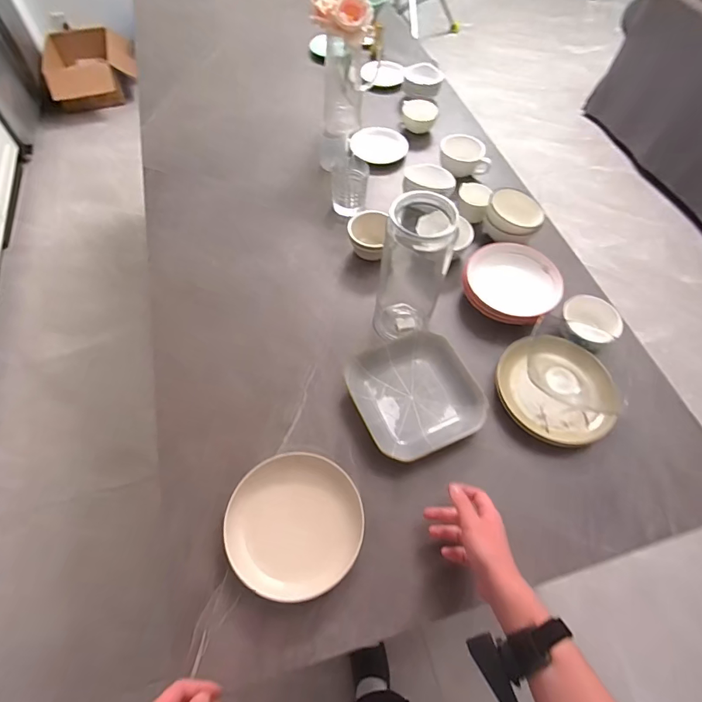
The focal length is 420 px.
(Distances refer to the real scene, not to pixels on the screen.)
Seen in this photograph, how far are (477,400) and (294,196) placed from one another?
619 mm

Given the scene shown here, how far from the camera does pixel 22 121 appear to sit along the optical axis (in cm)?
216.8

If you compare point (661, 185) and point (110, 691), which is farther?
point (661, 185)

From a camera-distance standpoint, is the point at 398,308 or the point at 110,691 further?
the point at 110,691

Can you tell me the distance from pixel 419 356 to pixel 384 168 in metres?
0.548

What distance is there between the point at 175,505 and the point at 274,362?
0.276 metres

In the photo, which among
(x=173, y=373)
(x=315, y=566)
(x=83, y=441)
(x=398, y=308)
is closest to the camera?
(x=315, y=566)

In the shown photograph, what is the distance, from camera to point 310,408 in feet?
2.354

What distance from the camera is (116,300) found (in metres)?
2.103

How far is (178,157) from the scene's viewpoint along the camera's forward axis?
103.5cm

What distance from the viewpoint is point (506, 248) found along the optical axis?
83.9cm

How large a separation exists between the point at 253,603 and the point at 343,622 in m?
0.125

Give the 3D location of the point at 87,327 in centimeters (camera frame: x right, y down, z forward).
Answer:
(-126.0, -11.0, 202.3)

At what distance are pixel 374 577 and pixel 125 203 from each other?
2.203 meters

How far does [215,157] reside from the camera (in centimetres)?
105.1

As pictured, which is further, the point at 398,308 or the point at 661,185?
the point at 661,185

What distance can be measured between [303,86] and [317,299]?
75.7 centimetres

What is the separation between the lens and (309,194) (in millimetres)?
974

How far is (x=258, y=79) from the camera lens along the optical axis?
1.232 meters

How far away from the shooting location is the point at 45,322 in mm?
1951

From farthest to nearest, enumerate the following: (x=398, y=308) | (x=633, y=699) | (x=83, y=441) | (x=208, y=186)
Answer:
(x=83, y=441)
(x=633, y=699)
(x=208, y=186)
(x=398, y=308)

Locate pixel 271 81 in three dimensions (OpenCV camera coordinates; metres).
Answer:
(-0.232, -0.783, 1.227)

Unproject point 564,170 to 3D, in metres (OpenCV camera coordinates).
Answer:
(1.170, -0.990, 2.322)
